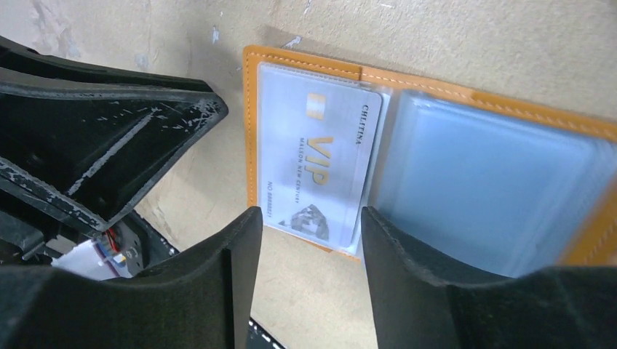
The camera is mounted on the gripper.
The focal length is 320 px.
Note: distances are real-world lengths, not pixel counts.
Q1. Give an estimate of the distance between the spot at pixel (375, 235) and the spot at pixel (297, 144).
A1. 6.1 cm

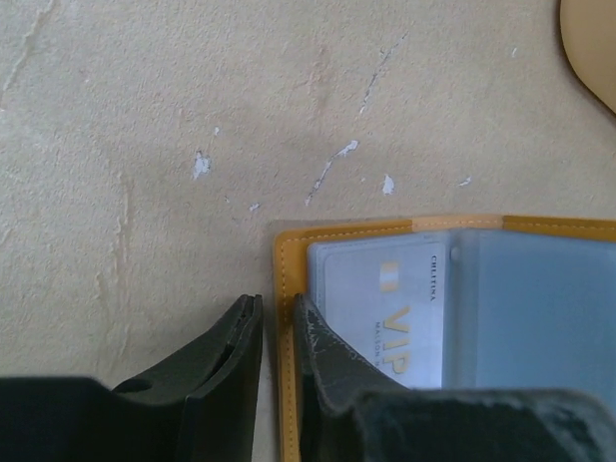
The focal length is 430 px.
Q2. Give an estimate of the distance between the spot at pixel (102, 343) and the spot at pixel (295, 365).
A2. 6.4 cm

